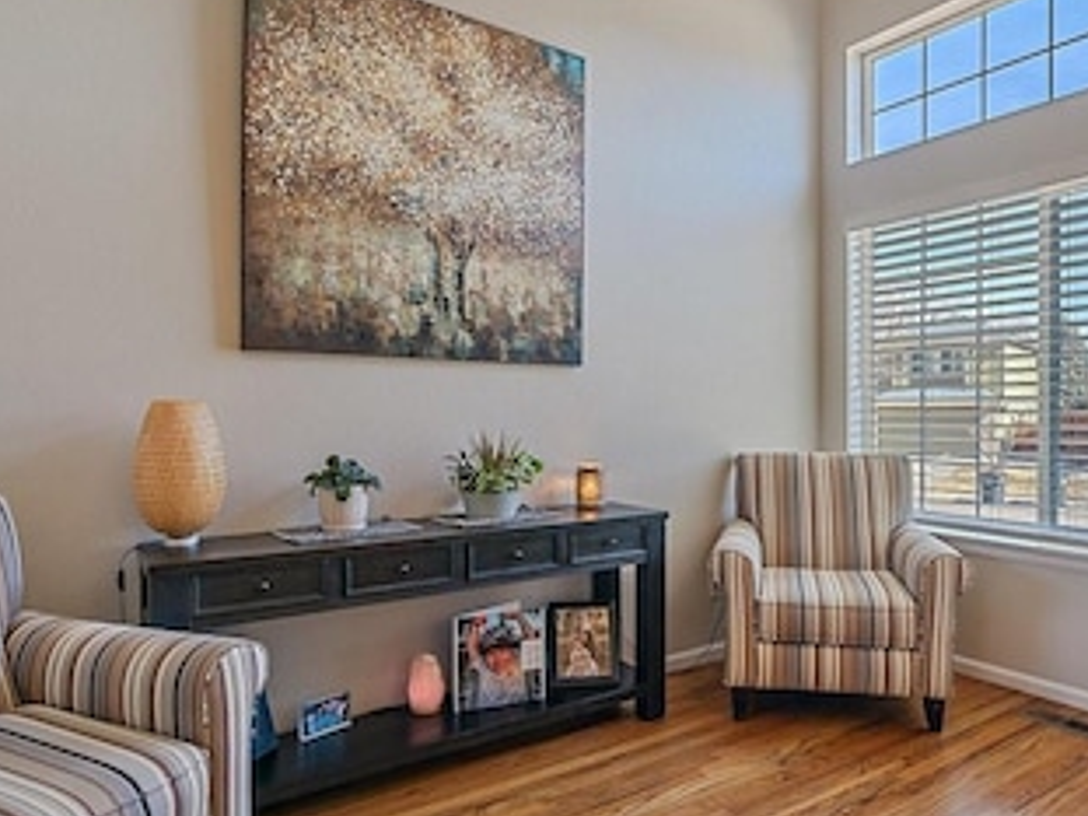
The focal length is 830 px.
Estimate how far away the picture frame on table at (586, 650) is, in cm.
293.4
